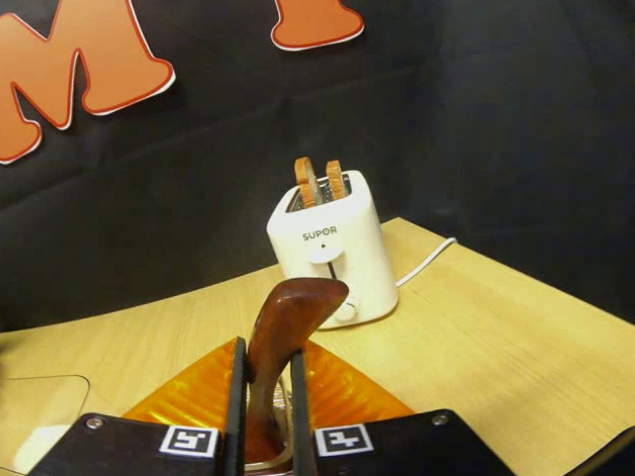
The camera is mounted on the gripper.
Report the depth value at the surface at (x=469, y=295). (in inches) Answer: I'd say 14.3 inches.
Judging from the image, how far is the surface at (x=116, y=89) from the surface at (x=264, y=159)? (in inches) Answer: That's roughly 10.6 inches.
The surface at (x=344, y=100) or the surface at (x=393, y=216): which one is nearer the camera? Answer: Looks like the surface at (x=344, y=100).
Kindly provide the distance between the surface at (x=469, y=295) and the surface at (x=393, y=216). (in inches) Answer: My estimate is 11.1 inches.
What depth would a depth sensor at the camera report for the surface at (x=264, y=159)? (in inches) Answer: It's 19.4 inches away.
